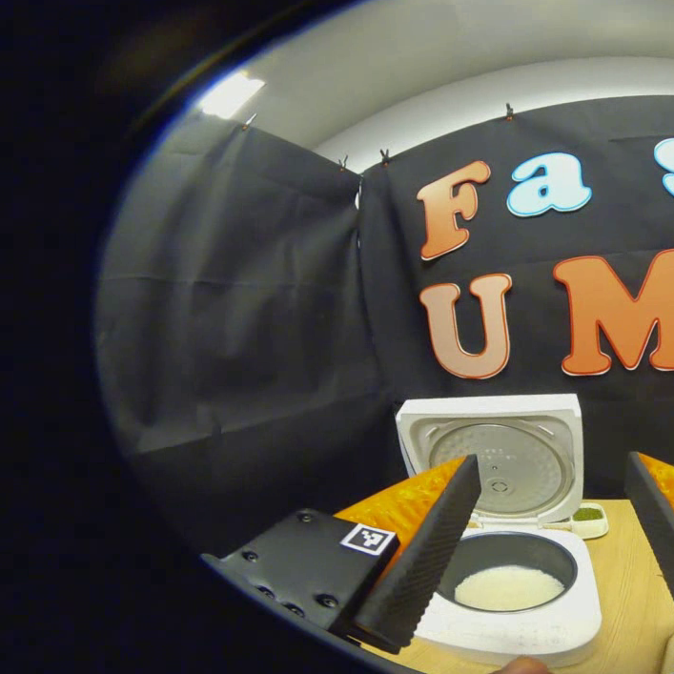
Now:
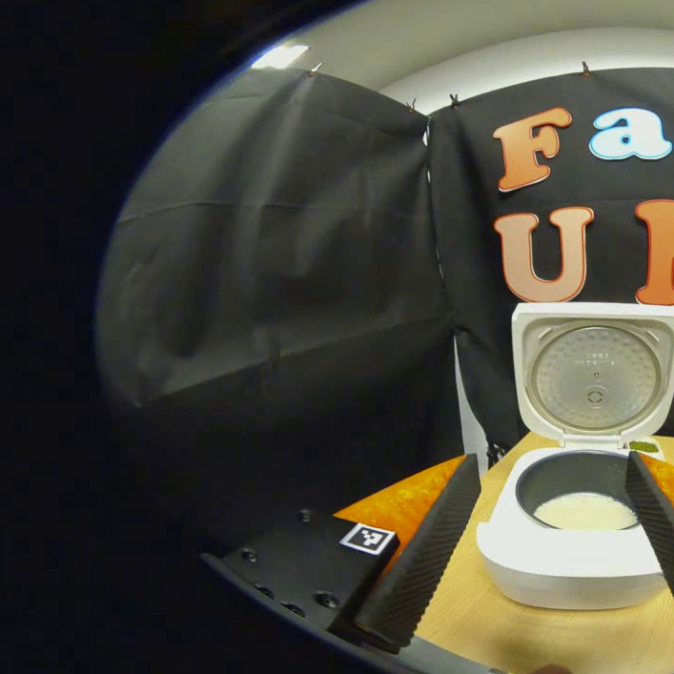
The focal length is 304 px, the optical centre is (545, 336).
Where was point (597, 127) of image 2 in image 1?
[515, 179]
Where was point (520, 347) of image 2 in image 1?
[411, 444]
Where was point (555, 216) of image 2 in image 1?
[474, 286]
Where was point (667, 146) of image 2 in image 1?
[587, 193]
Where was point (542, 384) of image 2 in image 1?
hidden
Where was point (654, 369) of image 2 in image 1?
[555, 459]
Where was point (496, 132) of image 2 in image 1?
[419, 194]
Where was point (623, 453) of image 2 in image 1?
[542, 533]
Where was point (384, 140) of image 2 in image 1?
[313, 205]
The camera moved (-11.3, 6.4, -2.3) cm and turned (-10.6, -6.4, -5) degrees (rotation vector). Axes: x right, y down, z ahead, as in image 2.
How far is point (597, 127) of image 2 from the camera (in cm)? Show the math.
Same point in image 1: (515, 179)
Lens distortion: too large to triangulate
Estimated depth ≈ 69.1 cm
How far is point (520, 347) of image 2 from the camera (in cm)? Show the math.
Same point in image 1: (411, 444)
Lens distortion: too large to triangulate
Estimated depth ≈ 42.9 cm
